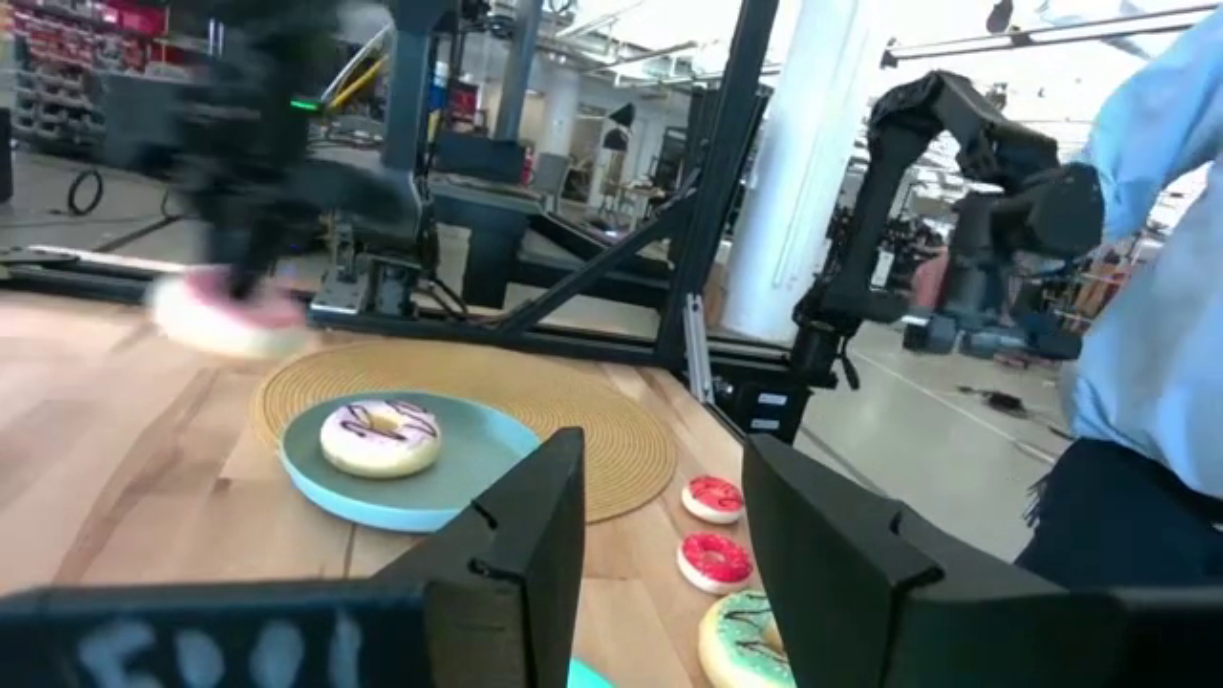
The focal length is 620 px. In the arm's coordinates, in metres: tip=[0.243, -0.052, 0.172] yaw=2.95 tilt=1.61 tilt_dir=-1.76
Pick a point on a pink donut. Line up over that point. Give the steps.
Pink donut: at (715, 562)
Going straight down, the gripper lands: below the image
Error right in the image ~ 0.083 m
Error up in the image ~ 0.196 m
Image right, in the arm's axes = (cos(yaw), sin(yaw)) = (cos(2.95), sin(2.95)) = (-0.982, 0.190)
Image up, in the arm's axes = (-sin(yaw), cos(yaw)) = (-0.190, -0.982)
Move = error right * image right + error up * image up = 0.083 * (-0.982, 0.190) + 0.196 * (-0.190, -0.982) = (-0.119, -0.177) m
New position = tip + move = (0.243, -0.052) + (-0.119, -0.177) = (0.124, -0.229) m
Length of the move = sqrt((-0.119)**2 + (-0.177)**2) = 0.213 m
Lined up before moving (within 0.02 m)? 0.213 >= 0.02, so no
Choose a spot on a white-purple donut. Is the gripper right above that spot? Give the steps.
White-purple donut: at (379, 438)
Going straight down, the gripper lands: below the image
Error right in the image ~ -0.119 m
Error up in the image ~ 0.227 m
Image right, in the arm's axes = (cos(yaw), sin(yaw)) = (cos(2.95), sin(2.95)) = (-0.982, 0.190)
Image up, in the arm's axes = (-sin(yaw), cos(yaw)) = (-0.190, -0.982)
Move = error right * image right + error up * image up = -0.119 * (-0.982, 0.190) + 0.227 * (-0.190, -0.982) = (0.074, -0.246) m
New position = tip + move = (0.243, -0.052) + (0.074, -0.246) = (0.317, -0.298) m
Length of the move = sqrt(0.074**2 + (-0.246)**2) = 0.257 m
Lined up (within 0.02 m)? 0.257 >= 0.02, so no
